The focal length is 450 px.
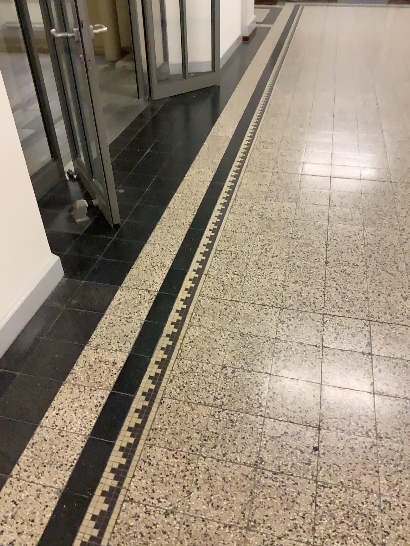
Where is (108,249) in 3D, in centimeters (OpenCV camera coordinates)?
(-53, -10, 254)

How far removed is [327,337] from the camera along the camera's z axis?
2.01 m

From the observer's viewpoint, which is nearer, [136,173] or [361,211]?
[361,211]

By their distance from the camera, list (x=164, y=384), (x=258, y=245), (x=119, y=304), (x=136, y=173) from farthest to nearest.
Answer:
(x=136, y=173) → (x=258, y=245) → (x=119, y=304) → (x=164, y=384)

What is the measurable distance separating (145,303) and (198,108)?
2748 millimetres

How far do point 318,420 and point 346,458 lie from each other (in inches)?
6.4

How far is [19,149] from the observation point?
1.94 metres

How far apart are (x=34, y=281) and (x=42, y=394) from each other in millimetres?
562

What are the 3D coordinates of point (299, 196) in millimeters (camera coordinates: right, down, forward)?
(623, -467, 2979)

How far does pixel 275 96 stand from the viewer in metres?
4.58

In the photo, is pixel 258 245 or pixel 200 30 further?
pixel 200 30

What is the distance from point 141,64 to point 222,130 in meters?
1.13

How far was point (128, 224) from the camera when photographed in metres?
2.75

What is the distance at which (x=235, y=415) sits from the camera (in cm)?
170

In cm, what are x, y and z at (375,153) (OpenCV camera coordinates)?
(132, -87, 347)

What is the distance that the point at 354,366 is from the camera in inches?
73.7

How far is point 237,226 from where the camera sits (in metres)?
2.71

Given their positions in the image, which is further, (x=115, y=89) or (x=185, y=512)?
(x=115, y=89)

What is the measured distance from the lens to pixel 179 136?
380 centimetres

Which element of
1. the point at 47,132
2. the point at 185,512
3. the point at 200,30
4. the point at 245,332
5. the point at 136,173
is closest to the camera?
the point at 185,512

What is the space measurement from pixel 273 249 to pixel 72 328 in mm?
1148

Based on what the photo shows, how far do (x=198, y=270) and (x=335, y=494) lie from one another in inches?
49.3

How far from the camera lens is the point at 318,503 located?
1.45 meters
